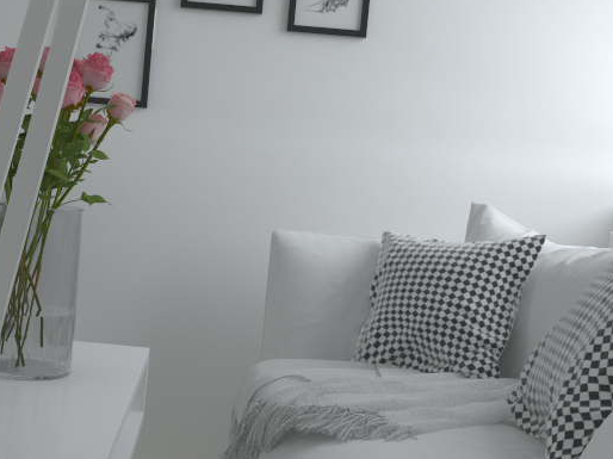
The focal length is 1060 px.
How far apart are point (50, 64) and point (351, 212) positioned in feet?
8.49

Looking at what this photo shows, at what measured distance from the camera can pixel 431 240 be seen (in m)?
2.65

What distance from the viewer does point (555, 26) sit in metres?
2.98

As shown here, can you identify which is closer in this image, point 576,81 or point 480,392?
point 480,392

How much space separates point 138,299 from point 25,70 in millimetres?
2590

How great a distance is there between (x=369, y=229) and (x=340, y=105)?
1.16 feet

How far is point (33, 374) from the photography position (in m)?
1.84

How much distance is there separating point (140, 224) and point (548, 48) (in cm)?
123

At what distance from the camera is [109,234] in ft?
9.61

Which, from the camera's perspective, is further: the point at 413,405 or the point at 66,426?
the point at 413,405

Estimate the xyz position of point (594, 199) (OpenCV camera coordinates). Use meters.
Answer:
(0.79, -0.08, 3.03)

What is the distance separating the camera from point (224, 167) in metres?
2.94

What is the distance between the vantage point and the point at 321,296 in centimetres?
267

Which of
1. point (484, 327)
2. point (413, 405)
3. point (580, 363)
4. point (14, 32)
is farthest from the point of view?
point (14, 32)

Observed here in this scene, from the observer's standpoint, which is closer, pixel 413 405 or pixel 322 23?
pixel 413 405

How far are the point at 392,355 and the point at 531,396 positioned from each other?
46cm

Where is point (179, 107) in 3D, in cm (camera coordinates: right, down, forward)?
(-35, -34, 292)

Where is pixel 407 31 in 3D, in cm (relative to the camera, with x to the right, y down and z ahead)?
(27, -55, 296)

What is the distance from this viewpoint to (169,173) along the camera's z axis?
293cm

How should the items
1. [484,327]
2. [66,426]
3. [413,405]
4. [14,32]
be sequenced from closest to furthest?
[66,426] < [413,405] < [484,327] < [14,32]

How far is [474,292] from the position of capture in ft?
7.95

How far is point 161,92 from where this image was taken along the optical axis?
291 centimetres

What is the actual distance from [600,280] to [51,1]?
1784 mm
